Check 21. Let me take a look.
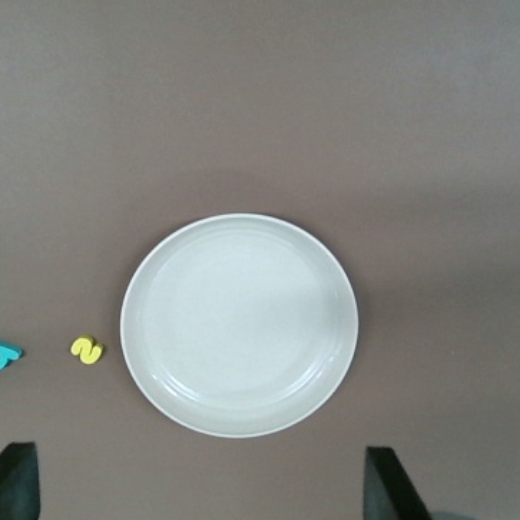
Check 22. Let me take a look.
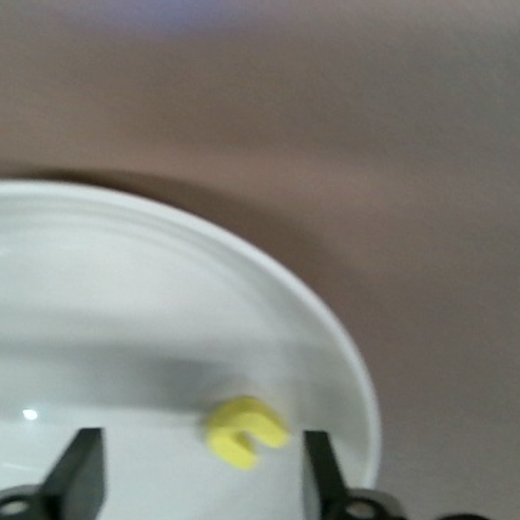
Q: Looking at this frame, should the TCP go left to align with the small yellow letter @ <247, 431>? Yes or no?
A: No
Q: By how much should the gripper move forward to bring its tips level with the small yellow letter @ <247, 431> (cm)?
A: 3.2
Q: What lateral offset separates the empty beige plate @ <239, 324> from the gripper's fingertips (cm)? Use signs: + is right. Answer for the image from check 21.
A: 1.1
